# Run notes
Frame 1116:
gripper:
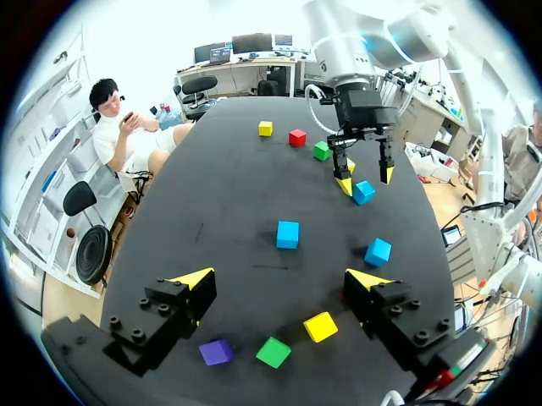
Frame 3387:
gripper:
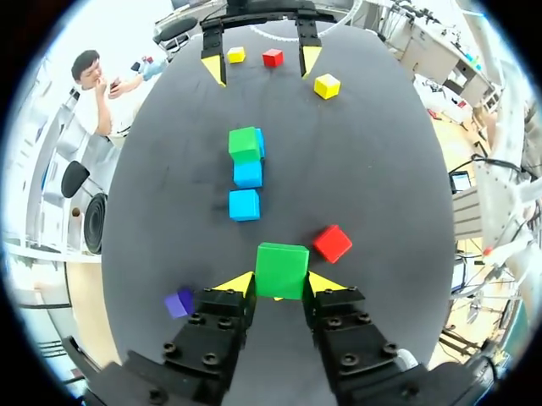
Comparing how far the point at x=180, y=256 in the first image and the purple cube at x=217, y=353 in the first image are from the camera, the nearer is the purple cube at x=217, y=353 in the first image.
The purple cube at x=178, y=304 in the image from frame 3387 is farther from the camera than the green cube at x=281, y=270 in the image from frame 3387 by 7.9 cm.
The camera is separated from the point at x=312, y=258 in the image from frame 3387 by 21.0 cm.
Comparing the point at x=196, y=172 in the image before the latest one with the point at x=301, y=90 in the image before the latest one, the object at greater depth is the point at x=301, y=90 in the image before the latest one.
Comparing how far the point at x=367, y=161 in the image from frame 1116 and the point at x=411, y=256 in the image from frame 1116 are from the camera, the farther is the point at x=367, y=161 in the image from frame 1116.
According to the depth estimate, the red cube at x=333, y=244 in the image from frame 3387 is 18.3 cm from the camera.
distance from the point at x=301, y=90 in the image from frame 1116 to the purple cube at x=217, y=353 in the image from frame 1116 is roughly 259.9 cm
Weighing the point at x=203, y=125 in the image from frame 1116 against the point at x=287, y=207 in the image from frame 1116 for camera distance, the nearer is the point at x=287, y=207 in the image from frame 1116.
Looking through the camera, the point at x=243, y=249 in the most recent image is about 21.7 cm away.
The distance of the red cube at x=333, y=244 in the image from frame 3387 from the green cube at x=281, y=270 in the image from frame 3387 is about 10.2 cm.
